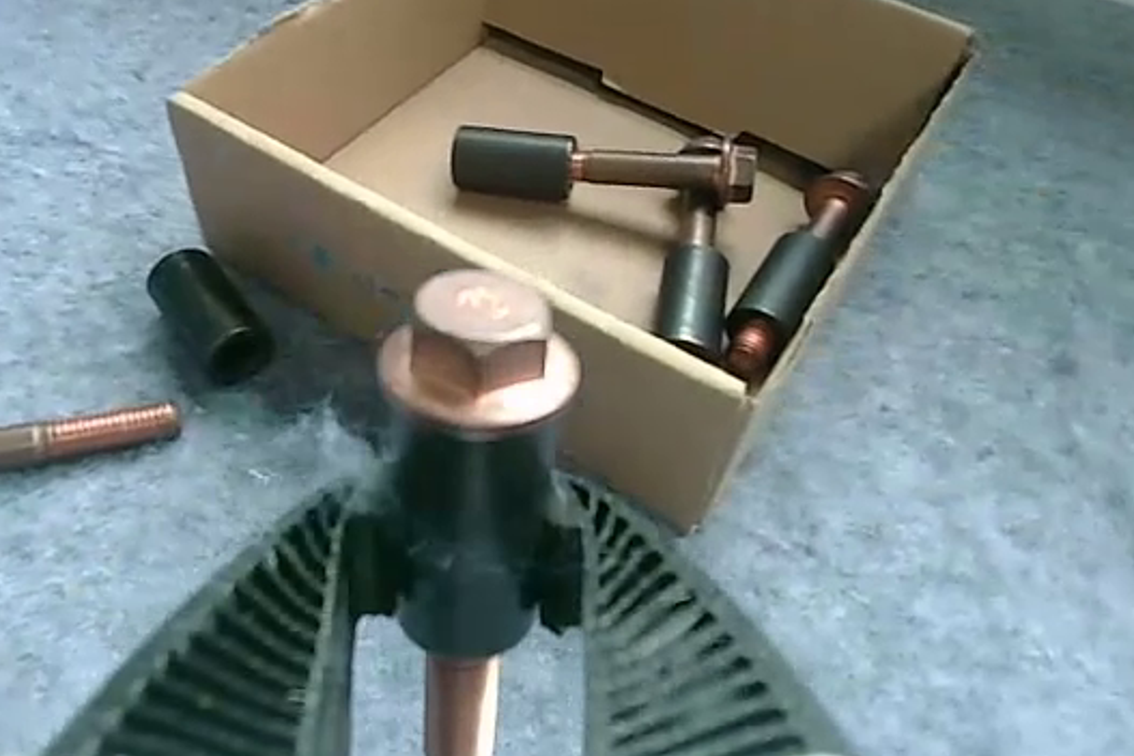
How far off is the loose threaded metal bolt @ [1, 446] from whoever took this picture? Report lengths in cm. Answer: ~21.3 cm.
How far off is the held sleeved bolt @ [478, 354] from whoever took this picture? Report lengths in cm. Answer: ~9.6 cm.
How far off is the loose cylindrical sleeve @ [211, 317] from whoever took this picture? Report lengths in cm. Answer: ~23.2 cm.
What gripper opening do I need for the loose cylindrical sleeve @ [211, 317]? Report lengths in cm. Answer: ~2.0 cm.
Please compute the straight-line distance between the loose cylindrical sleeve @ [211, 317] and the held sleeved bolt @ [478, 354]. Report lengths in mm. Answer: ~153 mm.
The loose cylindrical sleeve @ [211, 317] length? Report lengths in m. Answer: ~0.038 m.
